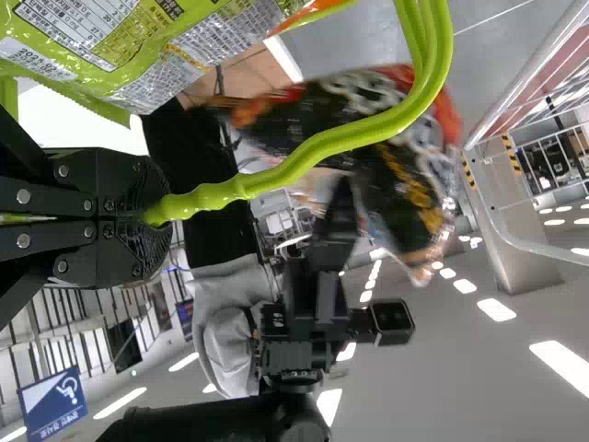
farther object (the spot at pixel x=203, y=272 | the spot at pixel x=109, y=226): The spot at pixel x=203, y=272.
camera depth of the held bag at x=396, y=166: 21.9 cm.
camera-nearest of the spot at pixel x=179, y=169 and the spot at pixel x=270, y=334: The spot at pixel x=270, y=334.
